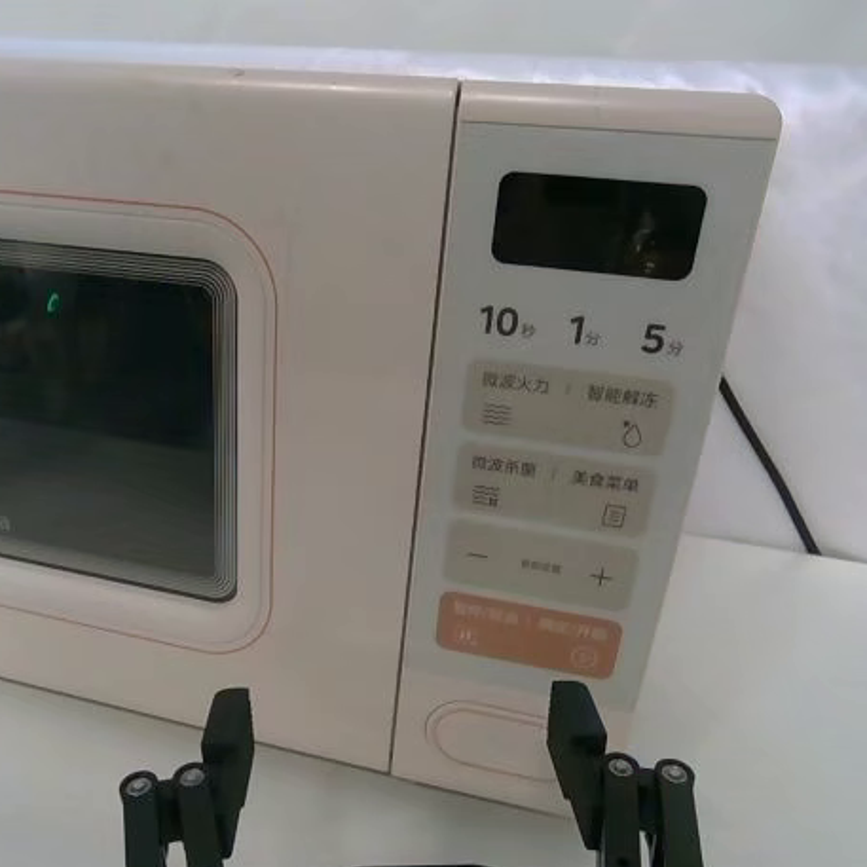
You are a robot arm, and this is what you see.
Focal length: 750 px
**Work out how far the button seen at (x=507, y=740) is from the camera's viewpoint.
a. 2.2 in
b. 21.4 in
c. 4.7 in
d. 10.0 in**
d

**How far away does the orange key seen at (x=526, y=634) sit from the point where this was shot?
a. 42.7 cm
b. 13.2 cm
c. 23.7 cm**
c

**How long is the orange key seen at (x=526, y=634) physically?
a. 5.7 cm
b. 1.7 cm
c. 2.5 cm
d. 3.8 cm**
a

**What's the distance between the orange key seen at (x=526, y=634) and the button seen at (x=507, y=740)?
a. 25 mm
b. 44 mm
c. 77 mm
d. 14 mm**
b

